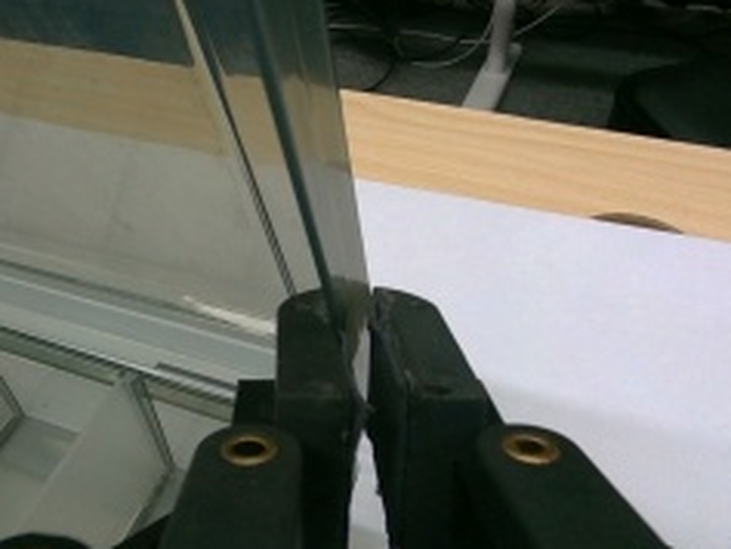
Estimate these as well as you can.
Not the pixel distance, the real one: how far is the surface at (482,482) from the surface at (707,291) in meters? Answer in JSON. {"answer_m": 0.177}
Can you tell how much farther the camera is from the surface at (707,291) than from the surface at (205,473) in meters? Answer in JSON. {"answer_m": 0.153}
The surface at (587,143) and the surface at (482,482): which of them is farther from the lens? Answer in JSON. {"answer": "surface at (587,143)"}
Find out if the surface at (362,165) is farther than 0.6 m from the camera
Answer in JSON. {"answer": false}
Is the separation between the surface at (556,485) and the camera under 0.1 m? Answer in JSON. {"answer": true}
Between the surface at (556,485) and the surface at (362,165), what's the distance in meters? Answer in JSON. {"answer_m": 0.249}
